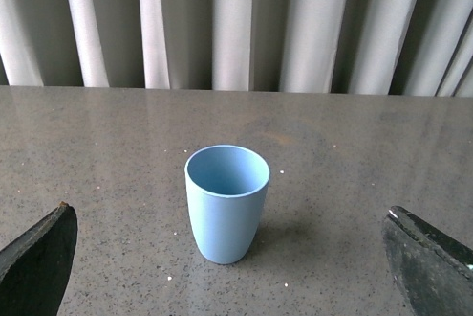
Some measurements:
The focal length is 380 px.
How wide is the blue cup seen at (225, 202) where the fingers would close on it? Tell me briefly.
I'd estimate 0.069 meters.
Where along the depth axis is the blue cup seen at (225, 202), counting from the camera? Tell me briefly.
The blue cup seen at (225, 202) sits about 0.320 meters away.
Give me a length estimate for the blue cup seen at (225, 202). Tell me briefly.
It's about 0.119 meters long.
